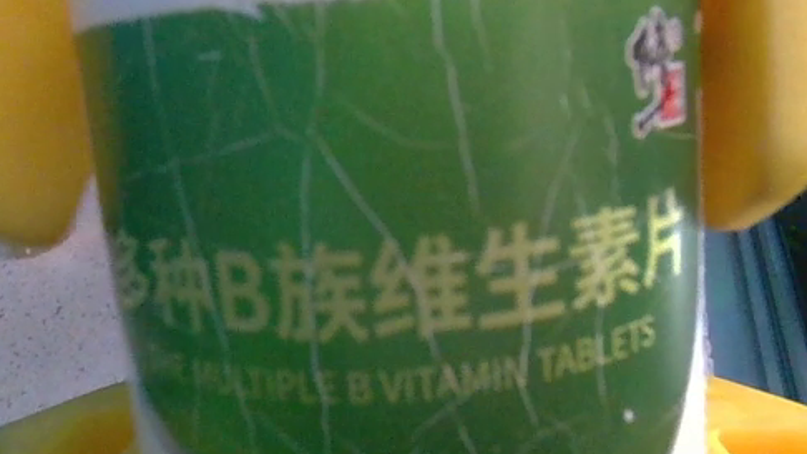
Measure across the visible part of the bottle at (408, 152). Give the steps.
Physical size ≈ 4.5 cm
Edge pixels: (95, 157), (696, 149)
Size in pixels = √((696 − 95)² + (157 − 149)²) = 601 px
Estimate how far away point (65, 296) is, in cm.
44.7
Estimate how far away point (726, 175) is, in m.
0.050
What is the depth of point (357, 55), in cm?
4.1
